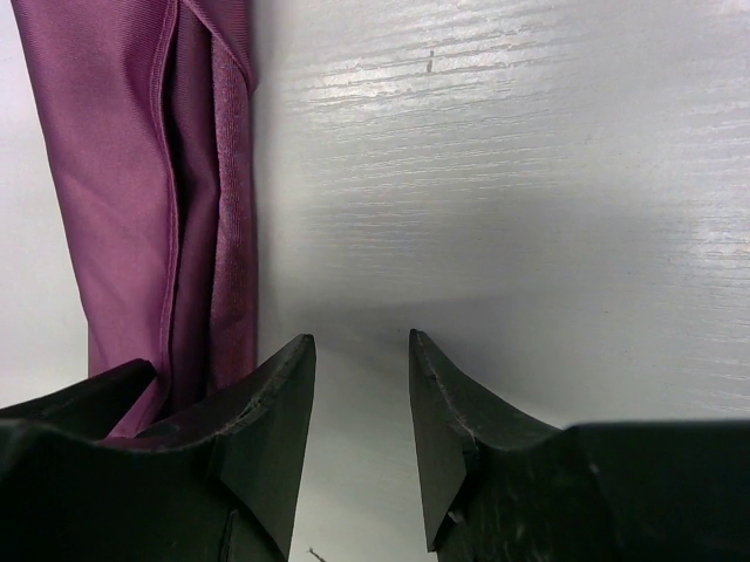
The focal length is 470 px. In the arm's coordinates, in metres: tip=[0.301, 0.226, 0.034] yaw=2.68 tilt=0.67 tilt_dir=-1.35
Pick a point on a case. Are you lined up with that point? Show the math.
Case: pixel (129, 175)
Going straight down, the gripper lands at: (375, 331)
Offset right in the image ≈ -0.087 m
Offset up in the image ≈ 0.049 m
Image right, in the arm's axes = (cos(yaw), sin(yaw)) = (cos(2.68), sin(2.68)) = (-0.895, 0.445)
Image up, in the arm's axes = (-sin(yaw), cos(yaw)) = (-0.445, -0.895)
Move = offset right · image right + offset up · image up = -0.087 · (-0.895, 0.445) + 0.049 · (-0.445, -0.895) = (0.056, -0.083) m
Goal = tip + move = (0.301, 0.226) + (0.056, -0.083) = (0.357, 0.143) m
Distance to move = √(0.056² + (-0.083)²) = 0.100 m
Lined up (within 0.02 m)? 0.100 ≥ 0.02, so no
